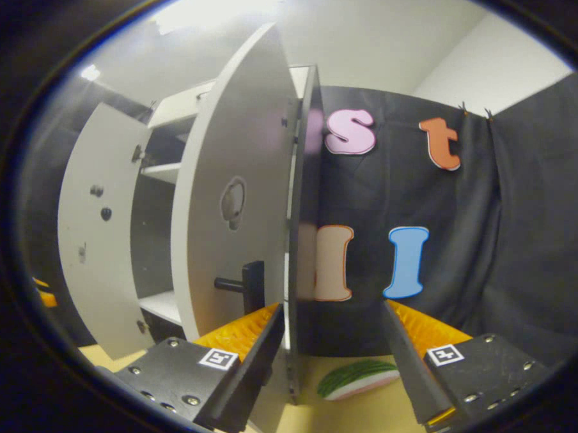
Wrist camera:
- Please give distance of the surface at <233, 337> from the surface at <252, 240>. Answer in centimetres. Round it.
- Just about 13 centimetres.
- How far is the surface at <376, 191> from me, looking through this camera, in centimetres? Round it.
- I'd say 66 centimetres.
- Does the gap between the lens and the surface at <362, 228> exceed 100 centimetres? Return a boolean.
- false
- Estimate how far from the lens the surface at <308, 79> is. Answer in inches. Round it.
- Estimated at 15 inches.
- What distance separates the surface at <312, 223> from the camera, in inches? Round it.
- It's roughly 21 inches from the lens.
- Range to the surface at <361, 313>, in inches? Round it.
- 26 inches or so.
